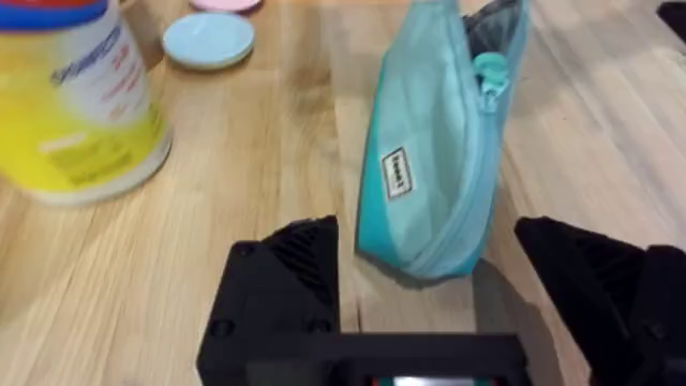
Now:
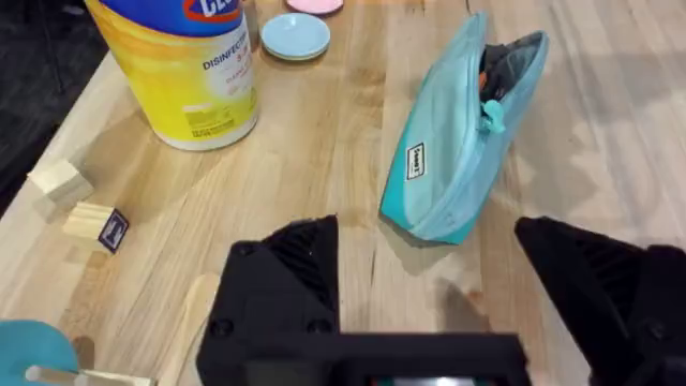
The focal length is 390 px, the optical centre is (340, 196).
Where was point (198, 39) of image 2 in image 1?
[33, 36]
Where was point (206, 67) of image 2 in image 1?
[59, 78]
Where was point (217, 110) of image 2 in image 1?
[98, 143]
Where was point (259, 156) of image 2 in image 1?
[178, 197]
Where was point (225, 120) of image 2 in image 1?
[117, 156]
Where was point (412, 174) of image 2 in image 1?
[395, 191]
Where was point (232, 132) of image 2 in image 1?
[132, 170]
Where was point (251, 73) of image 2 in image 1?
[143, 86]
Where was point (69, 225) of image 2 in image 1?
out of view
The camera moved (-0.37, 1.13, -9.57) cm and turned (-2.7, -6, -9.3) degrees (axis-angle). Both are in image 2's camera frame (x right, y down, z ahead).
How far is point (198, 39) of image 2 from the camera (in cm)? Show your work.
Match in image 1: (33, 36)
Lens distortion: small
Without the rotation = (33, 36) rotated by (2.7, 6, 9.3) degrees = (117, -16)
Parallax in x = 117 - 198 = -81 px
Pixels from centre = 117 - 340 = -223 px
Depth = (focal length * move right - pixels from centre * move ahead) / parallax = (390 * (-0.37) - (-223) * (-9.57)) / (-81) = (-144.3 - 2134.11) / (-81) = -2278.41 / (-81) = 28.1 cm
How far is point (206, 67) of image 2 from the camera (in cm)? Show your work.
Match in image 1: (59, 78)
Lens distortion: small
Without the rotation = (59, 78) rotated by (2.7, 6, 9.3) degrees = (135, 27)
Parallax in x = 135 - 206 = -71 px
Pixels from centre = 135 - 340 = -205 px
Depth = (focal length * move right - pixels from centre * move ahead) / parallax = (390 * (-0.37) - (-205) * (-9.57)) / (-71) = (-144.3 - 1961.85) / (-71) = -2106.15 / (-71) = 29.7 cm
